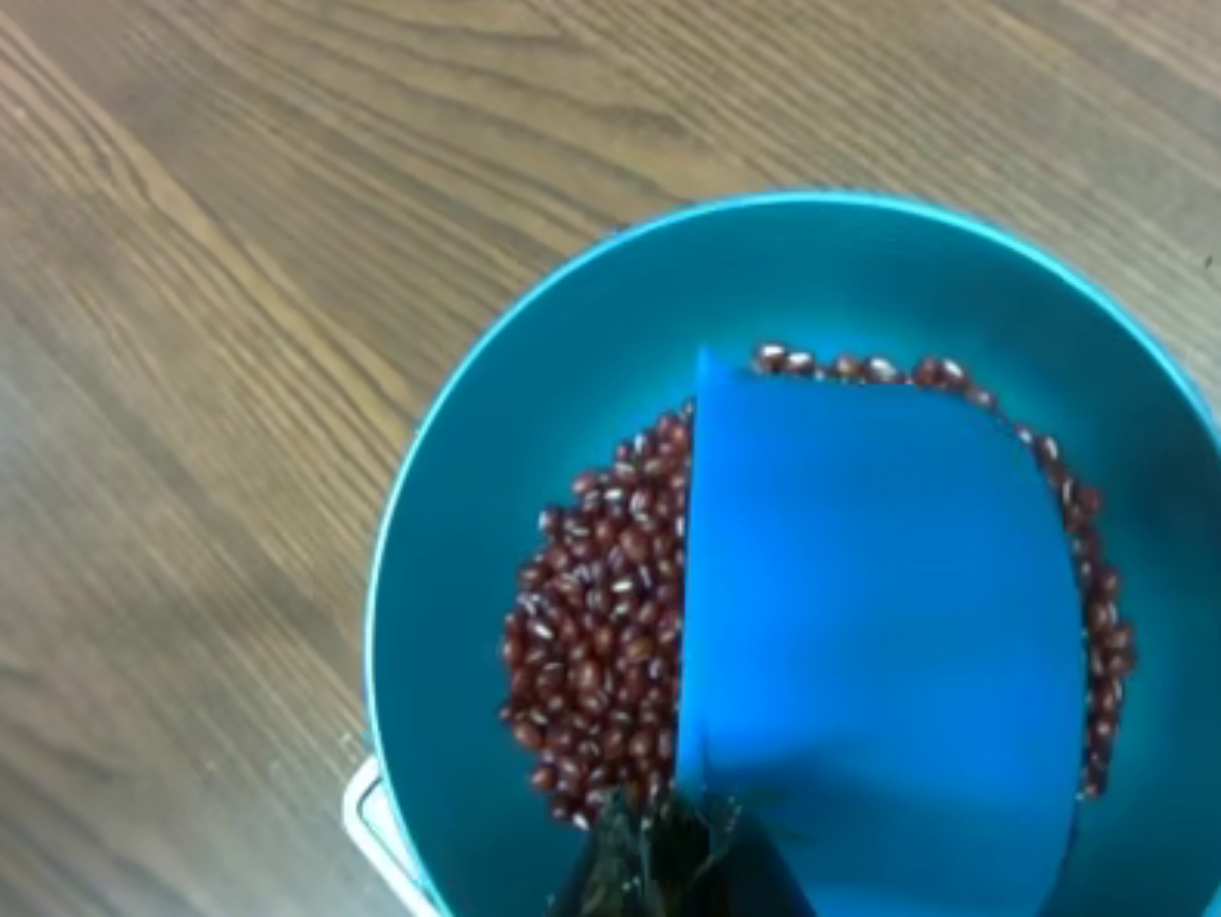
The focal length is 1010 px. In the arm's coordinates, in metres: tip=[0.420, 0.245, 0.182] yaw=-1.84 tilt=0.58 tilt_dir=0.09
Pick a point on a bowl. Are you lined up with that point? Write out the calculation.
Bowl: at (828, 274)
Spot straight below the gripper: (863, 693)
Error right in the image ≈ 0.000 m
Error up in the image ≈ 0.092 m
Image right, in the arm's axes = (cos(yaw), sin(yaw)) = (cos(-1.84), sin(-1.84)) = (-0.266, -0.964)
Image up, in the arm's axes = (-sin(yaw), cos(yaw)) = (0.964, -0.266)
Move = error right · image right + error up · image up = 0.000 · (-0.266, -0.964) + 0.092 · (0.964, -0.266) = (0.089, -0.024) m
Target = tip + move = (0.420, 0.245) + (0.089, -0.024) = (0.509, 0.221) m
Length of the move = √(0.089² + (-0.024)²) = 0.092 m
Lined up (within 0.02 m)? 0.092 ≥ 0.02, so no
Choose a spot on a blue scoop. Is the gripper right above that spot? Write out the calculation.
Blue scoop: at (884, 605)
Spot straight below the gripper: (863, 693)
Error right in the image ≈ 0.016 m
Error up in the image ≈ 0.024 m
Image right, in the arm's axes = (cos(yaw), sin(yaw)) = (cos(-1.84), sin(-1.84)) = (-0.266, -0.964)
Image up, in the arm's axes = (-sin(yaw), cos(yaw)) = (0.964, -0.266)
Move = error right · image right + error up · image up = 0.016 · (-0.266, -0.964) + 0.024 · (0.964, -0.266) = (0.019, -0.022) m
Target = tip + move = (0.420, 0.245) + (0.019, -0.022) = (0.439, 0.223) m
Length of the move = √(0.019² + (-0.022)²) = 0.029 m
Lined up (within 0.02 m)? 0.029 ≥ 0.02, so no
